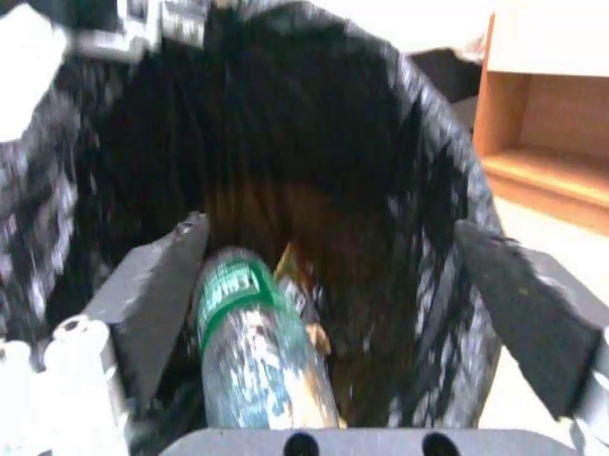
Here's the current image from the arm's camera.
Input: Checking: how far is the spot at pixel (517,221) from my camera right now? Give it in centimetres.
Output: 81.2 cm
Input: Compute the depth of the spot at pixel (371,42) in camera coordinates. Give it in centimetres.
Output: 22.6 cm
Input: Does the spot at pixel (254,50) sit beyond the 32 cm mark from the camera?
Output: No
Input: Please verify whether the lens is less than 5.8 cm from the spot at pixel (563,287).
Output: No
